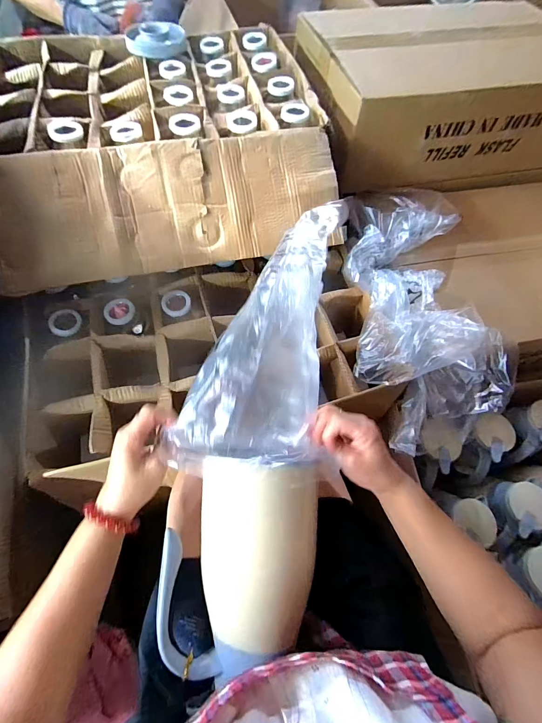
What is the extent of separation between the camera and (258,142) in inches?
25.14

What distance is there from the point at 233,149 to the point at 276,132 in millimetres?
90

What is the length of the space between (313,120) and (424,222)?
0.31 m

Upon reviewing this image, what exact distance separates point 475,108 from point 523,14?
58.8cm

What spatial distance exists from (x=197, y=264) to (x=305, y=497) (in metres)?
0.46

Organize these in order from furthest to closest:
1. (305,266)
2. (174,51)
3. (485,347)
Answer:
(174,51)
(485,347)
(305,266)

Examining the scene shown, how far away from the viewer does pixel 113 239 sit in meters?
0.61

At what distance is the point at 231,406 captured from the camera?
33.3 centimetres

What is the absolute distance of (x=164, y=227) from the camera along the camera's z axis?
24.46 inches

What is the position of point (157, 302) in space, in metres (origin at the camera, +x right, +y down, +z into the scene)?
(-0.230, -0.120, 0.687)

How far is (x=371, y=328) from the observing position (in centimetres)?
62.0

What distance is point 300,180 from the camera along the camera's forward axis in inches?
25.53

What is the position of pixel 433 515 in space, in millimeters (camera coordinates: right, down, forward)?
(182, 173, 382)

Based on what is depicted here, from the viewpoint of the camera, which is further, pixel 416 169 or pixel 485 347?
pixel 416 169

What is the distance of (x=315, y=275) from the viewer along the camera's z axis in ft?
1.46

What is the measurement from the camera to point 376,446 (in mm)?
381

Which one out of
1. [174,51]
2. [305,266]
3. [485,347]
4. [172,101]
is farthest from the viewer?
[174,51]

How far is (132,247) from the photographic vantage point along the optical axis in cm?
61.9

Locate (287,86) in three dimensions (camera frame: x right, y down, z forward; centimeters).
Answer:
(3.4, -58.5, 72.5)

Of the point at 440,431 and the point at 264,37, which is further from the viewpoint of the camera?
the point at 264,37

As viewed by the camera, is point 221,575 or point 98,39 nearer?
point 221,575

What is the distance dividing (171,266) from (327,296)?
1.031ft

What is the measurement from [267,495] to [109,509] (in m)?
0.16
